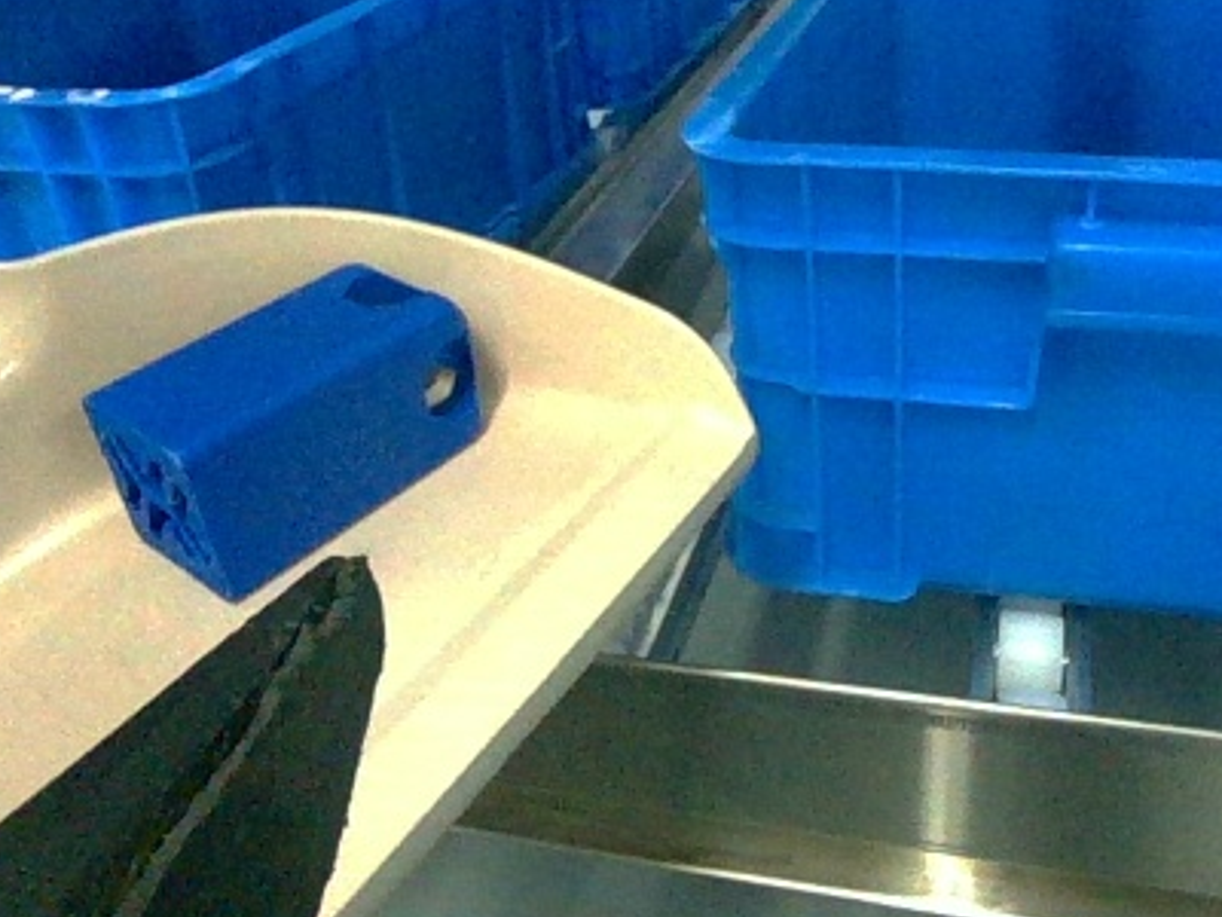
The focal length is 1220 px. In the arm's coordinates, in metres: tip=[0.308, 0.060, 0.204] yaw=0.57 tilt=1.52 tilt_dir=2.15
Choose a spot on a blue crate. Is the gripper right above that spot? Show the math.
Blue crate: pixel (1205, 255)
Spot straight below the gripper: below the image
Error right in the image ≈ 0.098 m
Error up in the image ≈ 0.207 m
Image right, in the arm's axes = (cos(yaw), sin(yaw)) = (cos(0.57), sin(0.57)) = (0.842, 0.540)
Image up, in the arm's axes = (-sin(yaw), cos(yaw)) = (-0.540, 0.842)
Move = error right × image right + error up × image up = 0.098 × (0.842, 0.540) + 0.207 × (-0.540, 0.842) = (-0.029, 0.227) m
Target = tip + move = (0.308, 0.060) + (-0.029, 0.227) = (0.279, 0.287) m
Length of the move = √((-0.029)² + 0.227²) = 0.229 m
Lined up (within 0.02 m)? 0.229 ≥ 0.02, so no
